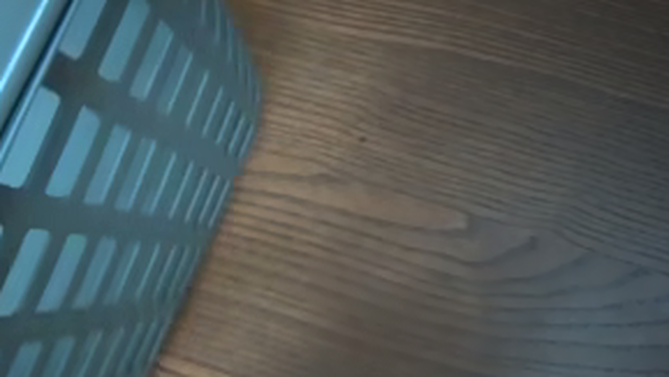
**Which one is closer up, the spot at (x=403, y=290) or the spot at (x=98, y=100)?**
The spot at (x=98, y=100)

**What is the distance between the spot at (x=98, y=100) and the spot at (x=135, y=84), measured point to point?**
0.023 m

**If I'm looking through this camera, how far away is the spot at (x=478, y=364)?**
0.402 m

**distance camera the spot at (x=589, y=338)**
0.392 m

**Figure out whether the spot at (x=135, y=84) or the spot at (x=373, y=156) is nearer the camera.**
The spot at (x=135, y=84)

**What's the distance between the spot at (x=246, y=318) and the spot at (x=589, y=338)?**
0.190 m

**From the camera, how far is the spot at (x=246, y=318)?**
0.429 m

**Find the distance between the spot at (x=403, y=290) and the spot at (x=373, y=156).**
0.078 m

